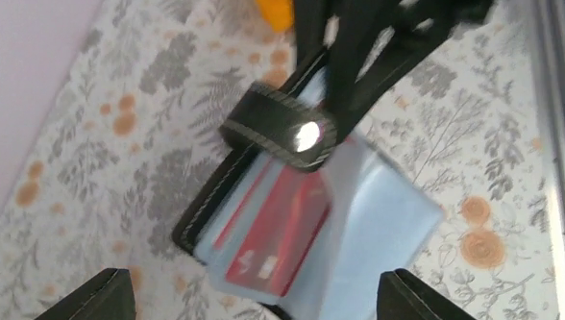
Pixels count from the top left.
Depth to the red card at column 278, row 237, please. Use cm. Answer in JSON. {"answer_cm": 18.8}
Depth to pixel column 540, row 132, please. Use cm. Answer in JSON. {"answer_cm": 47.6}
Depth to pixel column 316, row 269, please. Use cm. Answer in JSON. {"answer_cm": 21.0}
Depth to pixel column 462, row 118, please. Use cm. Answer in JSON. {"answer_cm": 50.3}
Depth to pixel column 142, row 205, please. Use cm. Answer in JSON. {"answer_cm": 54.5}
